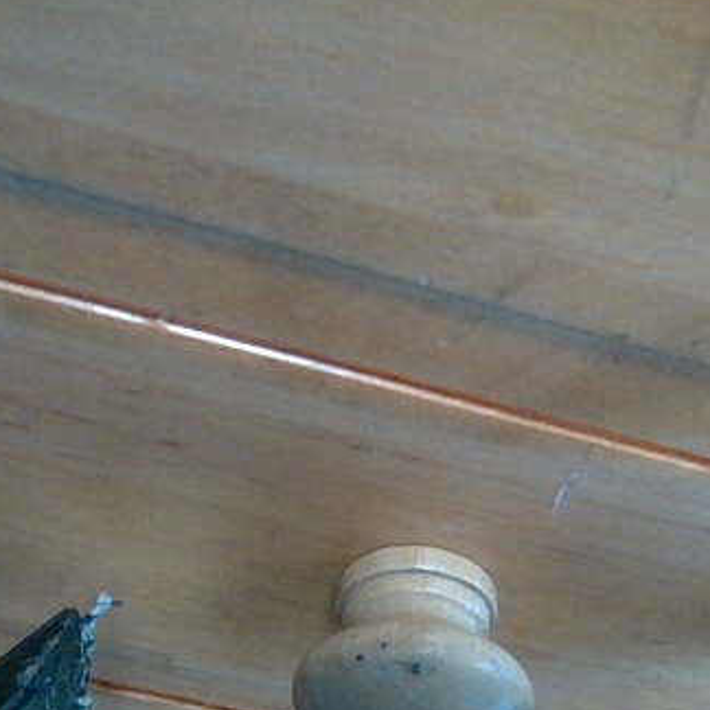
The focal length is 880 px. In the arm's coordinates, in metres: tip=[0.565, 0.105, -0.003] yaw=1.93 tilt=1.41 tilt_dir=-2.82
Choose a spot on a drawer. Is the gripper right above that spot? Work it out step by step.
Drawer: at (316, 404)
Spot straight below the gripper: (429, 631)
Offset right in the image ≈ -0.018 m
Offset up in the image ≈ 0.005 m
Image right, in the arm's axes = (cos(yaw), sin(yaw)) = (cos(1.93), sin(1.93)) = (-0.352, 0.936)
Image up, in the arm's axes = (-sin(yaw), cos(yaw)) = (-0.936, -0.352)
Move = offset right * image right + offset up * image up = -0.018 * (-0.352, 0.936) + 0.005 * (-0.936, -0.352) = (0.002, -0.019) m
Goal = tip + move = (0.565, 0.105) + (0.002, -0.019) = (0.567, 0.086) m
Distance to move = sqrt(0.002^2 + (-0.019)^2) = 0.019 m
Lined up (within 0.02 m)? 0.019 < 0.02, so yes
